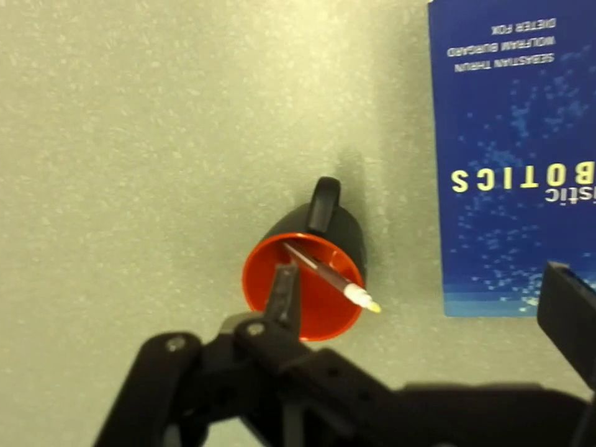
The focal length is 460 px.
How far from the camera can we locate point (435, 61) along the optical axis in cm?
29.0

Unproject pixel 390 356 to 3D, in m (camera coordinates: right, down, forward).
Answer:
(0.089, 0.127, 0.429)

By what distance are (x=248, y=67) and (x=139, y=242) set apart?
203 millimetres

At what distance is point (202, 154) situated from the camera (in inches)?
15.68

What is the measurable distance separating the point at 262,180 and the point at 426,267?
6.29 inches

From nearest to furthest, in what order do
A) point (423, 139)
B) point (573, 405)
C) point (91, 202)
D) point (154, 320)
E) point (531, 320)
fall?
point (573, 405), point (423, 139), point (531, 320), point (91, 202), point (154, 320)

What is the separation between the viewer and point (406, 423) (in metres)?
0.074

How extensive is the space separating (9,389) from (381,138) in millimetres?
554

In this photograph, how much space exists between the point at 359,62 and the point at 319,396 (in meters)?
0.295

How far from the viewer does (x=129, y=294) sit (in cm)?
48.1

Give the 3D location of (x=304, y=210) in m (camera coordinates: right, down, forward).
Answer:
(0.005, -0.011, 0.362)

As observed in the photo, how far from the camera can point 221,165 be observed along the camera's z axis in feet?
1.306

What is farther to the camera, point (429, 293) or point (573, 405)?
point (429, 293)

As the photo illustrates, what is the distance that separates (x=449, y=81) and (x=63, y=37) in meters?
0.310

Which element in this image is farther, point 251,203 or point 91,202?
point 91,202

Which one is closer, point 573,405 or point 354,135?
point 573,405

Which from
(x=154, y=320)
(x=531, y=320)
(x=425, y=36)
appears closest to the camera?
(x=425, y=36)

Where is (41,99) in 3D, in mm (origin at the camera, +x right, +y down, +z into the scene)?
(-222, -108, 414)

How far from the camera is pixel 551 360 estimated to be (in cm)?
38.8

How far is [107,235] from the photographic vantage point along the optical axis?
0.458 m

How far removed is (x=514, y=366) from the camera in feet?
1.311

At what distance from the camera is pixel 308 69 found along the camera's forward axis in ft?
1.139

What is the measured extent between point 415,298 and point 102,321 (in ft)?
1.097
